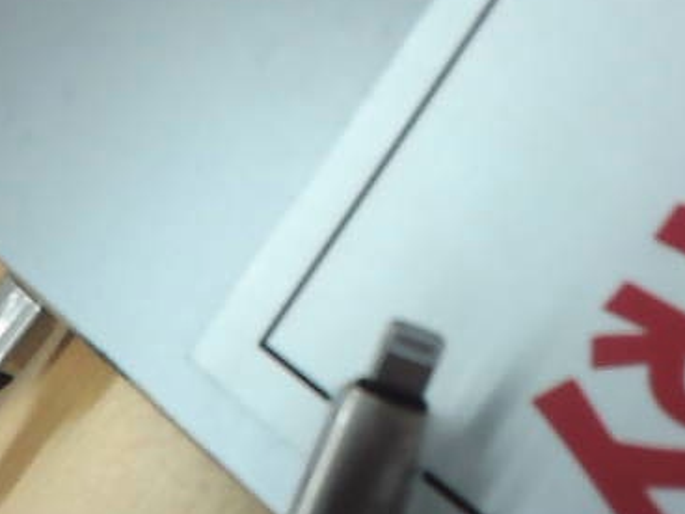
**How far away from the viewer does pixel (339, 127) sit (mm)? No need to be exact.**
114 mm

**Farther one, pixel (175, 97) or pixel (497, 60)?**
pixel (175, 97)

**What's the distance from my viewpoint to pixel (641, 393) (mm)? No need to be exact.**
82 mm

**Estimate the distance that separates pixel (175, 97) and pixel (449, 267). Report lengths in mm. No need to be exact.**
57 mm

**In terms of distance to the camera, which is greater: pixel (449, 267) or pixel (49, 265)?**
pixel (49, 265)

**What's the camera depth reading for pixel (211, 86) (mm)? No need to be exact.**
129 mm

